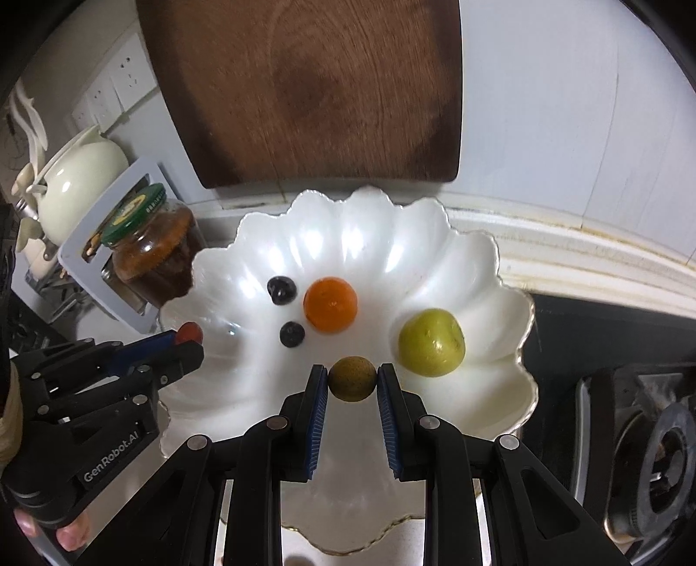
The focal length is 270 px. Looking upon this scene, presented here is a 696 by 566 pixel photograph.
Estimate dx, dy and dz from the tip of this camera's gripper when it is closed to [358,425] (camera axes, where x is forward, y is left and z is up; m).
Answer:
(0.051, -0.004, -0.055)

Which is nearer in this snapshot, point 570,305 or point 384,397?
point 384,397

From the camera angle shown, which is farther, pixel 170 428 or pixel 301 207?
pixel 301 207

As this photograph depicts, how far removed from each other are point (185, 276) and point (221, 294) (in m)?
0.04

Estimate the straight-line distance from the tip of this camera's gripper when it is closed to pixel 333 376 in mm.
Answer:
18

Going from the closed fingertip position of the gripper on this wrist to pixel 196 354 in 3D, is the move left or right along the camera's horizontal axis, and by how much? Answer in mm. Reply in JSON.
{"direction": "left", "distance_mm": 94}

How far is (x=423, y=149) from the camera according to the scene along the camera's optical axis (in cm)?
17.2

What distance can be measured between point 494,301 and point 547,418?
0.11m

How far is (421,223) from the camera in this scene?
0.744 feet

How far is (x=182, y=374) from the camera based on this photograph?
12.4 cm

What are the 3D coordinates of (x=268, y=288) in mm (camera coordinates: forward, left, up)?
(247, 79, 10)

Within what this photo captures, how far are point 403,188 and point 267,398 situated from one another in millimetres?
227

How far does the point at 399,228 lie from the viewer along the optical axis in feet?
0.79

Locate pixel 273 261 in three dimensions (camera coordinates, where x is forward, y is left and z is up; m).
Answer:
(0.257, 0.077, 0.038)

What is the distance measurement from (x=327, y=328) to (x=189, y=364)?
0.11m

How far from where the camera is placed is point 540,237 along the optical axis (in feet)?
0.73

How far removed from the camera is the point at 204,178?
24.3 cm

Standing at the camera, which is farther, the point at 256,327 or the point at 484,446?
the point at 256,327

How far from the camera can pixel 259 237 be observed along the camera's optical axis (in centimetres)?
24.9

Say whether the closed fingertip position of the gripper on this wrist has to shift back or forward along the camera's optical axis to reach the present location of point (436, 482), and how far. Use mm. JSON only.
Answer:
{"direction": "back", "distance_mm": 80}

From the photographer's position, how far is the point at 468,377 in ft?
0.56

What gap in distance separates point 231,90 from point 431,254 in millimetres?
229

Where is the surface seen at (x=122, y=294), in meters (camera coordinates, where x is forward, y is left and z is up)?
(0.224, 0.262, 0.005)

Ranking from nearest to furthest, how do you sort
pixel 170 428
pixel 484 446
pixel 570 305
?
pixel 484 446
pixel 170 428
pixel 570 305

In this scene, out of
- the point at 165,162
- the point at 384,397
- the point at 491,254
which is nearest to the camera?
the point at 384,397

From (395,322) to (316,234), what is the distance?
4.61 inches

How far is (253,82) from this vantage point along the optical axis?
0.15m
